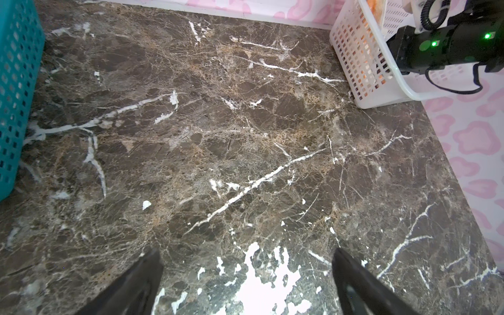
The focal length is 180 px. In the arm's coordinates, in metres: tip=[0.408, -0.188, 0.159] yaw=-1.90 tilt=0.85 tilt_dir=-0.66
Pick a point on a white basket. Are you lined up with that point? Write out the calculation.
White basket: pixel (354, 54)
Going straight down, the gripper lands at: (203, 236)
Offset right in the image ≈ 0.278 m
Offset up in the image ≈ 0.324 m
Image right, in the arm's axes = (cos(yaw), sin(yaw)) = (cos(-1.90), sin(-1.90)) = (-0.323, -0.946)
Image up, in the arm's axes = (-sin(yaw), cos(yaw)) = (0.946, -0.323)
Move = offset right × image right + offset up × image up = 0.278 × (-0.323, -0.946) + 0.324 × (0.946, -0.323) = (0.217, -0.368) m
Target = tip + move = (0.408, -0.188) + (0.217, -0.368) = (0.625, -0.556) m
Length of the move = √(0.217² + (-0.368)²) = 0.427 m
Lined up (within 0.02 m)? 0.427 ≥ 0.02, so no
